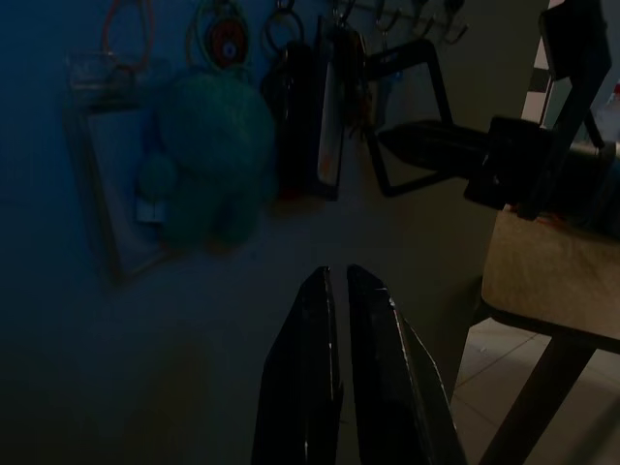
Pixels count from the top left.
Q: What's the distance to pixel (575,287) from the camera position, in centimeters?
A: about 50.3 cm
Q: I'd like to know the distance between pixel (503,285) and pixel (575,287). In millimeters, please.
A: about 108 mm
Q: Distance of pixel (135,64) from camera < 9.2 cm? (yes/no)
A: no
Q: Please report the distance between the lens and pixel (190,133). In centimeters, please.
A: about 17.7 cm
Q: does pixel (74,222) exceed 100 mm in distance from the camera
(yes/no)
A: yes
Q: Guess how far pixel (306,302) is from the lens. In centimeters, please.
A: about 8.5 cm
